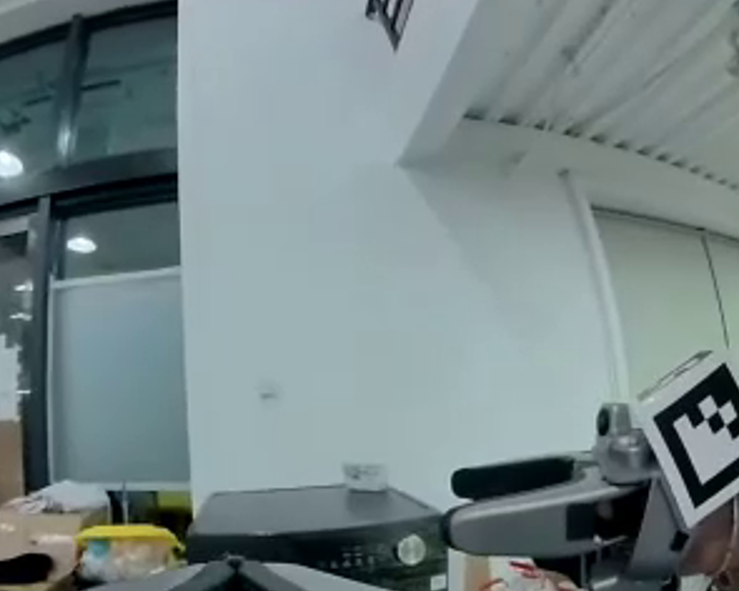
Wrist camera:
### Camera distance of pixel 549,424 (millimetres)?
1983 millimetres

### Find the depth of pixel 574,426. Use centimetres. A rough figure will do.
203 centimetres

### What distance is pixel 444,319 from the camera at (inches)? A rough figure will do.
78 inches

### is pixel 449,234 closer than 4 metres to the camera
yes

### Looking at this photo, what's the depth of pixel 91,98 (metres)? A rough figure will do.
2.40 metres

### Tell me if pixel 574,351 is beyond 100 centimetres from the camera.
yes

